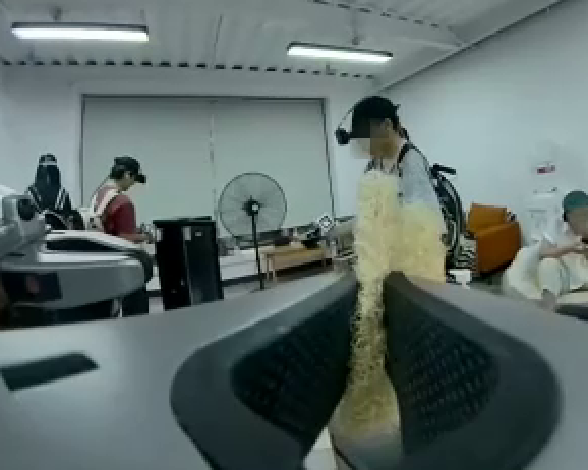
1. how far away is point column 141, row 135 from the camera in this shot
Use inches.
159.3
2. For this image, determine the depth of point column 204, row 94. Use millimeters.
4049
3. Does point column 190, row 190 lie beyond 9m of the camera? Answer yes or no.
no
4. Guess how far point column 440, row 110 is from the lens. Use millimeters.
3547
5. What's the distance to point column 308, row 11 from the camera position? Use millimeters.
2208
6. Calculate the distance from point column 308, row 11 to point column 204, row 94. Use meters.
2.291
